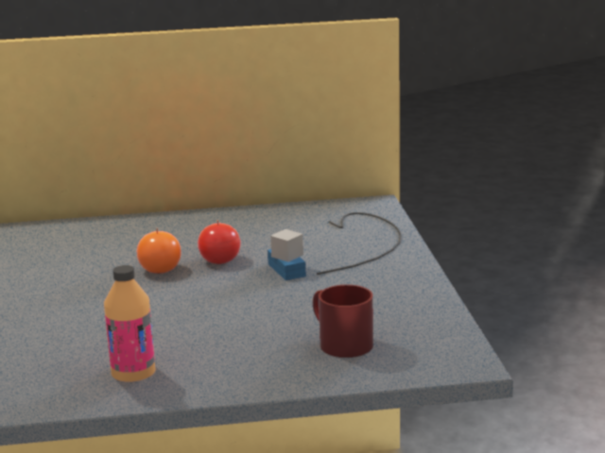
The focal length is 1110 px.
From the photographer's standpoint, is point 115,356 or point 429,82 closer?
point 115,356

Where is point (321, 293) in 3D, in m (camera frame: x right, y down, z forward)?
(0.029, 0.100, 1.661)

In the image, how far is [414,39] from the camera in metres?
5.598

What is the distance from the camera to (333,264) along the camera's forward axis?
1.978 metres

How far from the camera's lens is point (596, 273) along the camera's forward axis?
3.450 meters

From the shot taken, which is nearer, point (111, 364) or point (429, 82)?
point (111, 364)

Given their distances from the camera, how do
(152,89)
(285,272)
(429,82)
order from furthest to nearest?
(429,82), (152,89), (285,272)

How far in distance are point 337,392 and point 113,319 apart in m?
0.332

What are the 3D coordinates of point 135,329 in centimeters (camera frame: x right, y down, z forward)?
(-23.6, 14.7, 156.8)

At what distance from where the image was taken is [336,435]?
251.0 centimetres

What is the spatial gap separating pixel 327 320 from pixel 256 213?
64.6cm

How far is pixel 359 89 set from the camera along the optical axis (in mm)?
2236

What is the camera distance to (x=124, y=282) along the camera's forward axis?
5.116 ft

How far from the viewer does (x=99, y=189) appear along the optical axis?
224.0 centimetres

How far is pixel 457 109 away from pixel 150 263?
364.2 centimetres

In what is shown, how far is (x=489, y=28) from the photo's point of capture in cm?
585.1

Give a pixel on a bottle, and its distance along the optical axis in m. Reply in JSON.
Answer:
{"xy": [129, 327], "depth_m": 1.563}

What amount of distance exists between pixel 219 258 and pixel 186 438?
0.658 meters
